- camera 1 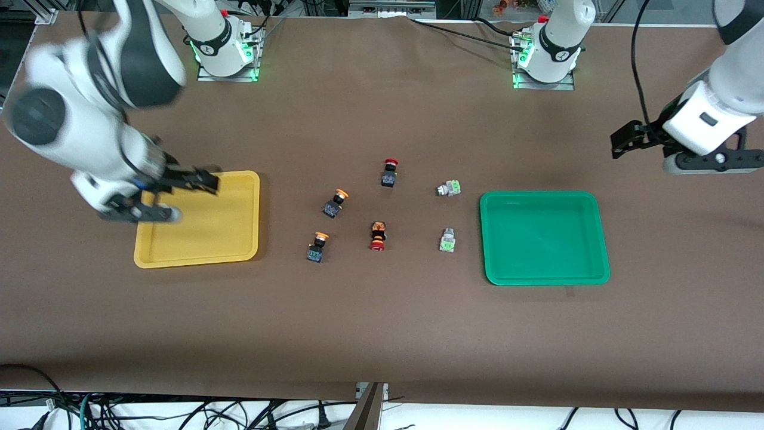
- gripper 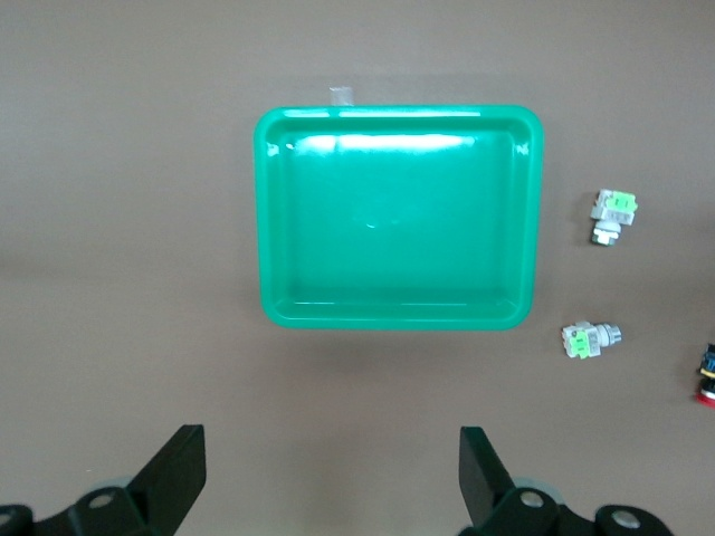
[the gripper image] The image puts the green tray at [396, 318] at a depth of 21.3 inches.
